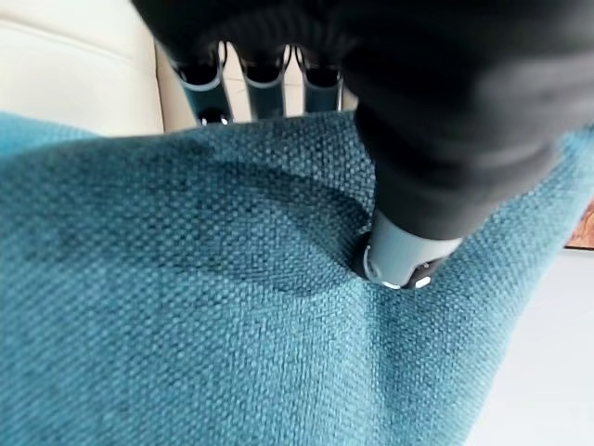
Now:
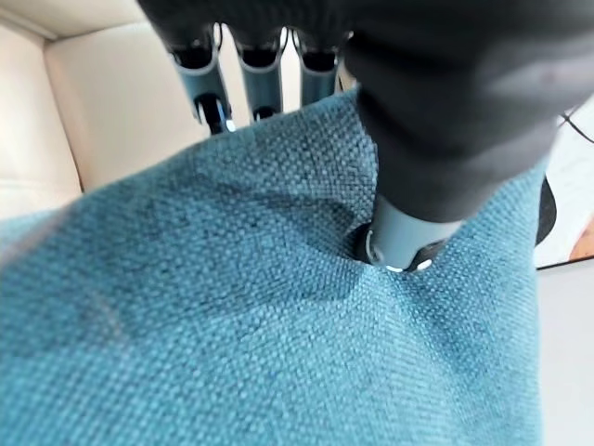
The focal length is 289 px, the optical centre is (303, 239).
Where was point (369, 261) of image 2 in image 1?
moved
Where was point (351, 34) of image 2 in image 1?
on the gripper
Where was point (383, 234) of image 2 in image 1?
moved
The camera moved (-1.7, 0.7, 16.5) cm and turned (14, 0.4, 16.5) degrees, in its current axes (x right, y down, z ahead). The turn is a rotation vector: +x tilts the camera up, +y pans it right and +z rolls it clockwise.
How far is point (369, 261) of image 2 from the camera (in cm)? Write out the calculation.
Same point in image 1: it moved, so can't triangulate
Depth ≈ 10.2 cm
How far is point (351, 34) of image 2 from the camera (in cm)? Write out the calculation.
Same point in image 1: it moves with the camera, so can't triangulate
Depth ≈ 5.6 cm
